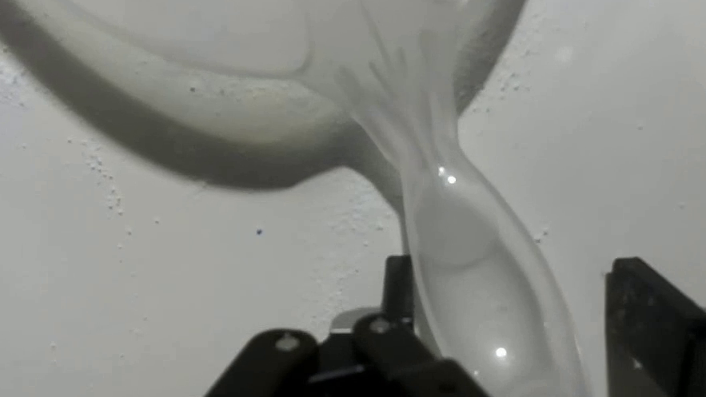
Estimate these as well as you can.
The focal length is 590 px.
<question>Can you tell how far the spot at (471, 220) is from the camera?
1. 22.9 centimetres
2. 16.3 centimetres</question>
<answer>2</answer>
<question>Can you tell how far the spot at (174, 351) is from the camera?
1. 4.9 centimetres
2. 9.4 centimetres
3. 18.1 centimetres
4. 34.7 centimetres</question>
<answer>3</answer>
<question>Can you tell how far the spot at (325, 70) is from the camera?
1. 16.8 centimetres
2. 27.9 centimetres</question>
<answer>1</answer>
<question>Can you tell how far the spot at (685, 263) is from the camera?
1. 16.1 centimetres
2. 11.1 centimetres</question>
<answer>1</answer>
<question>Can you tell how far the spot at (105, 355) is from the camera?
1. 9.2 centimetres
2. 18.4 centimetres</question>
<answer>2</answer>
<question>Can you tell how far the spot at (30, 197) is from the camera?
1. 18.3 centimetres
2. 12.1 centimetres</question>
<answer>1</answer>
